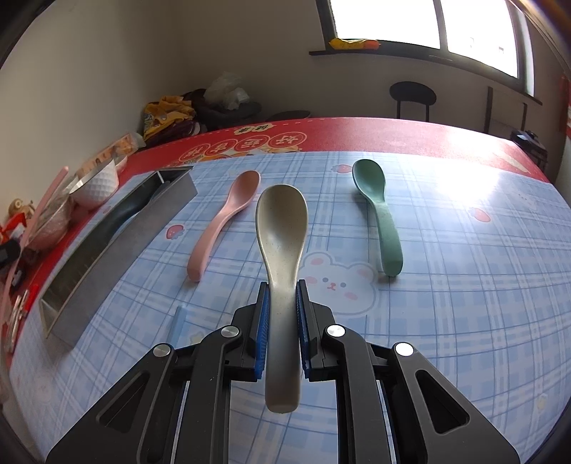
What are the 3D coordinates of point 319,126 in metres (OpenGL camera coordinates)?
(0.077, 0.225, -0.406)

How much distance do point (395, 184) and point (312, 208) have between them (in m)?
0.106

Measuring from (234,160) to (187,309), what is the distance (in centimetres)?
26.9

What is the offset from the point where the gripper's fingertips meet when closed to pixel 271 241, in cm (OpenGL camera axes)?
(-0.8, 3.4, -1.0)

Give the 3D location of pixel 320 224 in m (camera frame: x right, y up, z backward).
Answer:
(0.036, 0.012, -0.203)

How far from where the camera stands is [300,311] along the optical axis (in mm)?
94

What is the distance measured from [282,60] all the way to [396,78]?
0.601 meters

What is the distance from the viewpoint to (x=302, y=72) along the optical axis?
91.1 centimetres

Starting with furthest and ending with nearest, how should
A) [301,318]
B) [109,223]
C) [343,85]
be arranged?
[343,85], [109,223], [301,318]

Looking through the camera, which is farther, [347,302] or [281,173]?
[281,173]

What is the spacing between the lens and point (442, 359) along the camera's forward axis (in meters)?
0.095

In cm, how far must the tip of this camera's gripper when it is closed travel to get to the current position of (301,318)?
4.1

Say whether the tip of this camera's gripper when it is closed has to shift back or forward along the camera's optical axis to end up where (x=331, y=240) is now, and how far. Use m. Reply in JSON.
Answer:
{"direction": "forward", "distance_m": 0.057}

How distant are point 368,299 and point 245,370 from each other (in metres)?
0.106

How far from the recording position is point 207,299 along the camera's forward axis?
0.165m

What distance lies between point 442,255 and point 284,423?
171 mm

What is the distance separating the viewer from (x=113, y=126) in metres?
0.668

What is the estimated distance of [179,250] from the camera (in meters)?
0.214

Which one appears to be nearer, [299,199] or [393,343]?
[393,343]

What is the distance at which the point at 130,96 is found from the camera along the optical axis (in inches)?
27.61

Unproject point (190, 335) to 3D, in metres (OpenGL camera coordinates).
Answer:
(-0.068, -0.073, -0.144)

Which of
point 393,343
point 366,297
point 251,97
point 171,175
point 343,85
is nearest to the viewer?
point 393,343

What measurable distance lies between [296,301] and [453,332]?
0.370 feet

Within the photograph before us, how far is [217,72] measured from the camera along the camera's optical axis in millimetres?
980

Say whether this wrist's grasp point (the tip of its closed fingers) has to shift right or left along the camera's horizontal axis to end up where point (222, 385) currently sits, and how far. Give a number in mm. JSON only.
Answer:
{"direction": "left", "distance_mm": 19}

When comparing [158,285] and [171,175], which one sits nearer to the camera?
[158,285]

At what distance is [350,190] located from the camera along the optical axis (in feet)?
0.764
